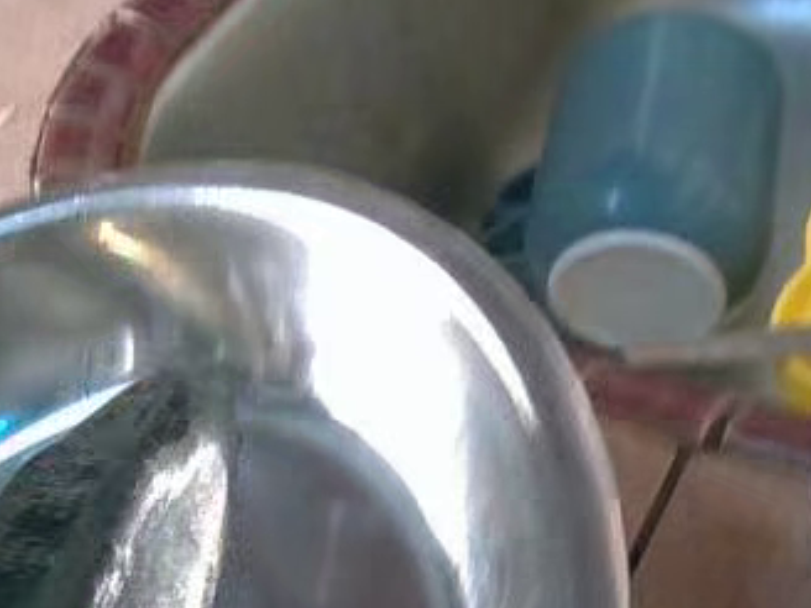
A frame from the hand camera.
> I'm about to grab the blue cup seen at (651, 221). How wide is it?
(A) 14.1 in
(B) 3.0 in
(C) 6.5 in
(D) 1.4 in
B
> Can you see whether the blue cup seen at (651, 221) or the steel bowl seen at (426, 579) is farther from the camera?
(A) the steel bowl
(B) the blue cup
B
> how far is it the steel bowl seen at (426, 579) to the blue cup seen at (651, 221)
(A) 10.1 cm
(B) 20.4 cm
B
